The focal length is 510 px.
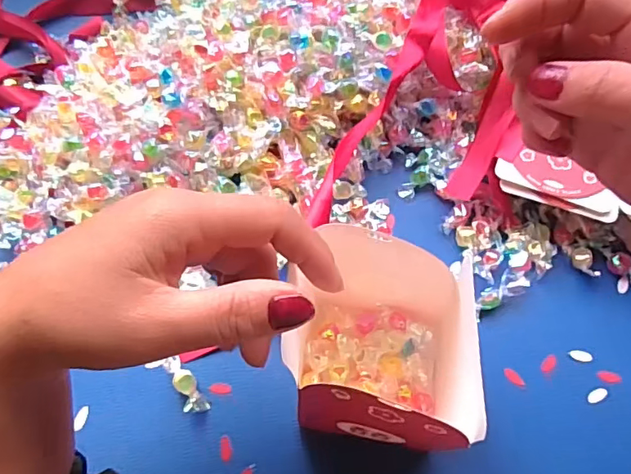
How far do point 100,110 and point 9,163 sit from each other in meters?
0.084

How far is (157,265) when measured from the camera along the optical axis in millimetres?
192

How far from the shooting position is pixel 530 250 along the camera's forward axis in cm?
35.8

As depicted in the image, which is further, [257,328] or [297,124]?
[297,124]

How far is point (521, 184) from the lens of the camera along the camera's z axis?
34.7cm

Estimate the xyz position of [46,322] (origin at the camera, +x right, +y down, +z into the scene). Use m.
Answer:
(-0.095, 0.030, 0.182)

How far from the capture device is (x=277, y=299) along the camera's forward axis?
0.190 metres

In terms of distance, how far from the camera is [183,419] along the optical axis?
1.038 ft

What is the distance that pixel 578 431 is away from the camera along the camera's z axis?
314 mm

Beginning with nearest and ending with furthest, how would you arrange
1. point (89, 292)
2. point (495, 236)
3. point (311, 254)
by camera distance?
point (89, 292) → point (311, 254) → point (495, 236)

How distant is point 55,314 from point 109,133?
0.733 ft

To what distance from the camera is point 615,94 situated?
0.619ft

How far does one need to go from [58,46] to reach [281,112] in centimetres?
21.2

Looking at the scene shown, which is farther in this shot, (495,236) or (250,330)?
(495,236)

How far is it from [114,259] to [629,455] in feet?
1.019

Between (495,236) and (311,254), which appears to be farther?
(495,236)

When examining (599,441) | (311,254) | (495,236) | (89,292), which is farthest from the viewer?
(495,236)

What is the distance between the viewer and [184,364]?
33.5 cm

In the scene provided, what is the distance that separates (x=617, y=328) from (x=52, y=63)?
1.571ft

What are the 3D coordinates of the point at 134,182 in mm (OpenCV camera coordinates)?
(-131, -39, 373)

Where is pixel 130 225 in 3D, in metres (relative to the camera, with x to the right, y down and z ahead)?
(-0.070, -0.004, 0.193)

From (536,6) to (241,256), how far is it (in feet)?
0.522

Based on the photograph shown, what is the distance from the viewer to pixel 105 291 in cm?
18.3
